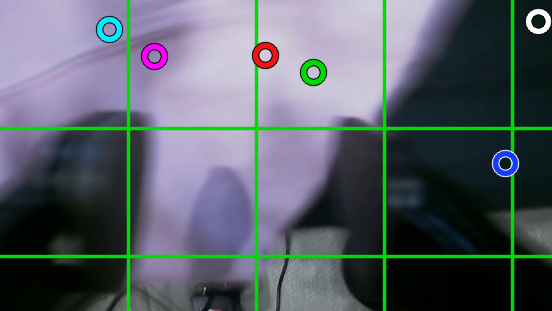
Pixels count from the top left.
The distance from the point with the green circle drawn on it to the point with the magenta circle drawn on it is 7 centimeters.
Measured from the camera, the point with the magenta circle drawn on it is 19 centimeters away.
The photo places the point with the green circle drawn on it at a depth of 18 centimeters.
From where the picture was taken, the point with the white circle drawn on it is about 17 centimeters away.
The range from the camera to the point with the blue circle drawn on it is 18 centimeters.
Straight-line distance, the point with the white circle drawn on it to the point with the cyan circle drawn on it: 18 centimeters.
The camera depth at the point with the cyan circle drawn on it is 19 centimeters.
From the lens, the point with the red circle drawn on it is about 18 centimeters away.
